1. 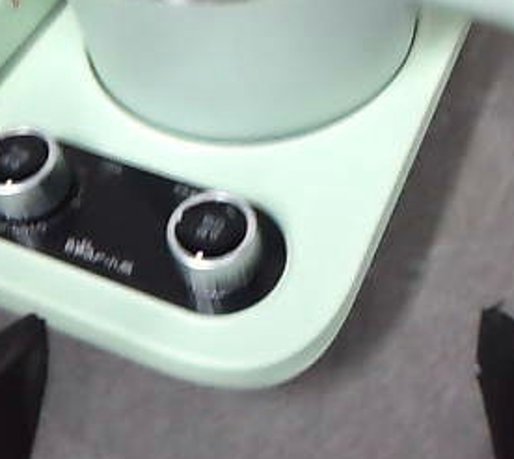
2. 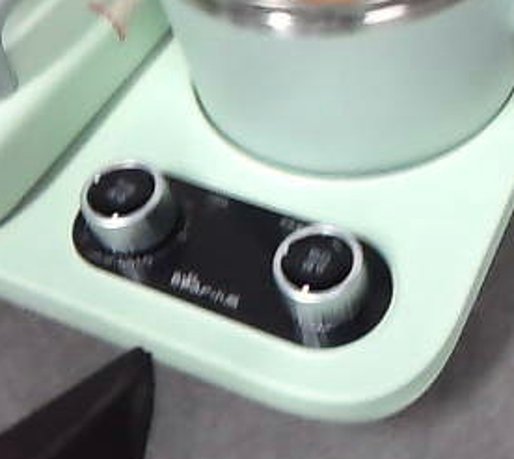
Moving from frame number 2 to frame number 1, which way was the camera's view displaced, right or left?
right
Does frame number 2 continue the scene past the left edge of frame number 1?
yes
